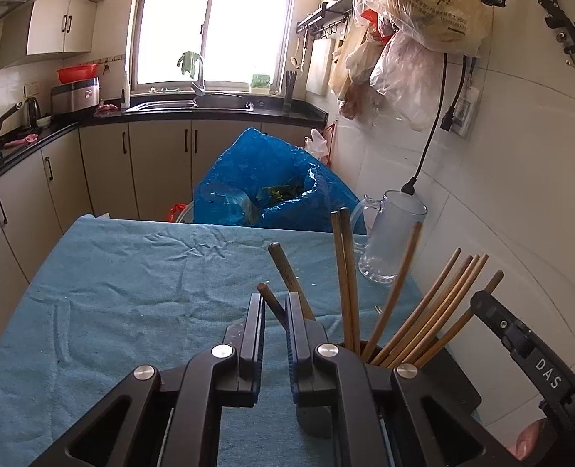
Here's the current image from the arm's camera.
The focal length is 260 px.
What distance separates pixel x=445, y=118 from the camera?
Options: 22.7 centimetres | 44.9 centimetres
44.9 centimetres
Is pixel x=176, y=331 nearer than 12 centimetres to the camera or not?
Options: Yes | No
No
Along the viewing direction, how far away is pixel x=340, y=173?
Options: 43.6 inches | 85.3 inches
43.6 inches
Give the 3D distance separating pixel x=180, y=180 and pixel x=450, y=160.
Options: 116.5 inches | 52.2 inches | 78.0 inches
52.2 inches
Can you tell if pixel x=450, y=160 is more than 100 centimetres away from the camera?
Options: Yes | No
No
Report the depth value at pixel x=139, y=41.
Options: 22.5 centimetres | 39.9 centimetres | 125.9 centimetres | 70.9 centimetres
125.9 centimetres
